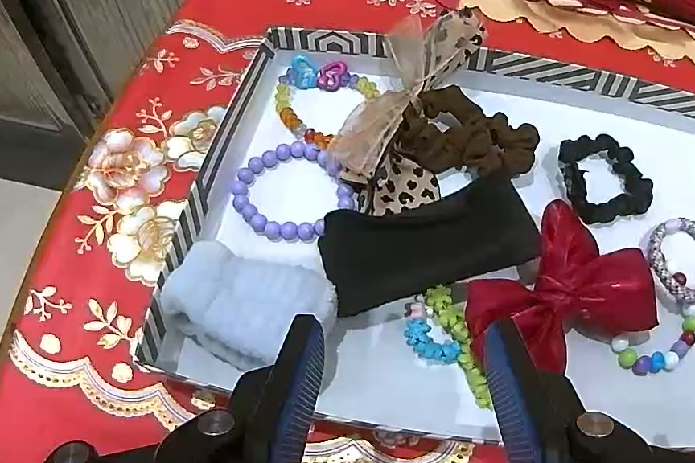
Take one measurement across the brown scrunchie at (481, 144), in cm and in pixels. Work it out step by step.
Physical size ≈ 7.7 cm
Opposite edges: (407, 110), (526, 171)
Apparent size = √((526 − 407)² + (171 − 110)²) = 134 px
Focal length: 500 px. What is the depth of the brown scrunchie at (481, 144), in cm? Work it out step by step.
Distance = focal length × physical size / apparent size = 500 × 7.7 / 134 = 28.7 cm
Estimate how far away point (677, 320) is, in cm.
24.8
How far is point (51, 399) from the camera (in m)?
0.21
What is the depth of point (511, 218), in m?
0.24
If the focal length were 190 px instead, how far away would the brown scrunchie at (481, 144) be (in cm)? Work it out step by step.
Distance = focal length × physical size / apparent size = 190 × 7.7 / 134 = 10.9 cm
